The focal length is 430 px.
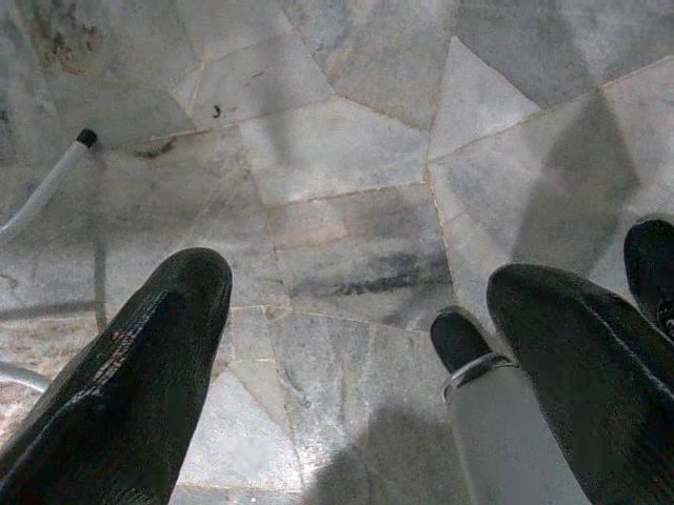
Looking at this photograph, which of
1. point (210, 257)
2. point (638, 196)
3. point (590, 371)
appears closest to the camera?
point (590, 371)

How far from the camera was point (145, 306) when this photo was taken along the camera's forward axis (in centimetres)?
7.0

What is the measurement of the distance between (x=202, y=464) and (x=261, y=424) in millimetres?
138

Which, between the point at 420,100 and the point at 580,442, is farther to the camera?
the point at 420,100

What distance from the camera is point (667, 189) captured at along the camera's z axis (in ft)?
1.895

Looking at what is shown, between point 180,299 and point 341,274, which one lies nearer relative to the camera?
point 180,299

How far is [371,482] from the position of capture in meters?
0.661

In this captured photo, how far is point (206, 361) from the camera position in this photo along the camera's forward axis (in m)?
0.085

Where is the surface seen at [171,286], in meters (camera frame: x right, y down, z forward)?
(-0.030, 0.006, 0.076)

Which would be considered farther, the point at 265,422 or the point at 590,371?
the point at 265,422

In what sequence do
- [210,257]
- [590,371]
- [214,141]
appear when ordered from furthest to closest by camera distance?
[214,141], [210,257], [590,371]

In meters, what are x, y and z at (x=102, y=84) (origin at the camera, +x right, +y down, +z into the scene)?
(-0.441, -0.315, 0.788)

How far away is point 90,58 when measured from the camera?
796 millimetres

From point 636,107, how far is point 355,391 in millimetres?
581

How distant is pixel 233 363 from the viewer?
0.714 metres

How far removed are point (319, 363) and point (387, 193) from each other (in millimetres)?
291

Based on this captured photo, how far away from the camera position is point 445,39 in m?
0.641

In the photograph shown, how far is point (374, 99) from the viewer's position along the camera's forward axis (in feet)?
2.178

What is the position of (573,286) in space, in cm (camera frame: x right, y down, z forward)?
(4.3, 0.6, 7.8)

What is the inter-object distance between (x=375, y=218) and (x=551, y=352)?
1.924 feet

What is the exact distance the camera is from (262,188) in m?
0.704

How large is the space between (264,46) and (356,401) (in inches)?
23.60

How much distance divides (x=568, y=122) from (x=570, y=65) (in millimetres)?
82
